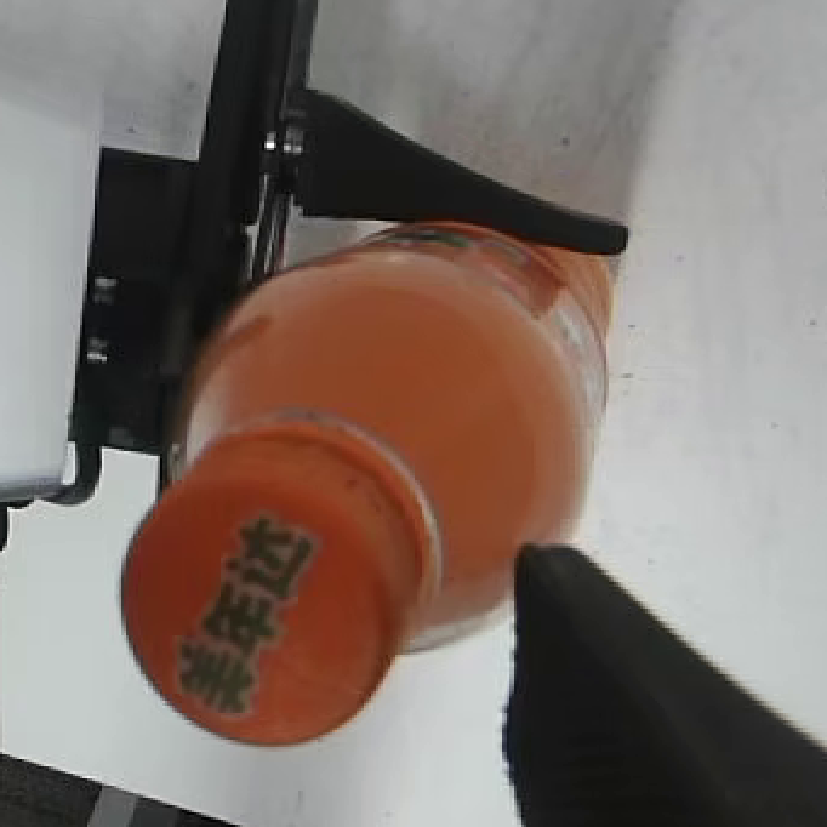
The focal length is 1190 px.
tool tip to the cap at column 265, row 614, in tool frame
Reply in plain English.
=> Go 1 millimetre to the right, 5 millimetres up and 2 millimetres back.
